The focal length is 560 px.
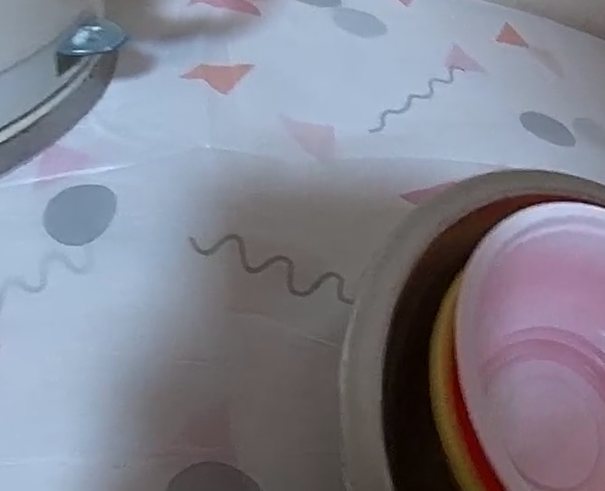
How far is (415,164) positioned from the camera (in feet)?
0.786

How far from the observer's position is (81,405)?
0.154m

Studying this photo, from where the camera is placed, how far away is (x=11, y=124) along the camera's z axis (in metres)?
0.198

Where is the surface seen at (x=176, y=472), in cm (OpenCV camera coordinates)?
(-3.7, 6.3, 14.7)

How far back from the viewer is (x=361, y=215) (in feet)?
0.706

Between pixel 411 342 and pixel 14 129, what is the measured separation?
172 mm

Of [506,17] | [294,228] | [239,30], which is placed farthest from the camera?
[506,17]

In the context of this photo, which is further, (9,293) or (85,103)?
(85,103)

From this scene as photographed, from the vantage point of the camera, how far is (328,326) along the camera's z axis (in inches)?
7.22

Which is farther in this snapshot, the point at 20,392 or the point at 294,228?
the point at 294,228

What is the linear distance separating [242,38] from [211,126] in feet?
0.230

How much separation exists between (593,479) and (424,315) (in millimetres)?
74

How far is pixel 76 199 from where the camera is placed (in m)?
0.199

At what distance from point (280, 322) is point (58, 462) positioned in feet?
0.272

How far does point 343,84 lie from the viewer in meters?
0.265

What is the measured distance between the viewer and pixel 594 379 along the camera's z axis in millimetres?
157

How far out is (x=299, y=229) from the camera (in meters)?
0.205

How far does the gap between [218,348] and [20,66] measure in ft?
0.426

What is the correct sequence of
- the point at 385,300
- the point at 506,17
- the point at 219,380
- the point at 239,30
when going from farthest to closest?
the point at 506,17 → the point at 239,30 → the point at 219,380 → the point at 385,300

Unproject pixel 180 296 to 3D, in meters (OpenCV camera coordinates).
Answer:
(-0.040, 0.016, 0.181)

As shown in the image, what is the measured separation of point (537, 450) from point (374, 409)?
2.50 inches

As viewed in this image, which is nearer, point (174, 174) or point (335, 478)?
point (335, 478)

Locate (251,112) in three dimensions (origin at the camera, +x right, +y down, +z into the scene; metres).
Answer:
(-0.022, -0.058, 0.240)
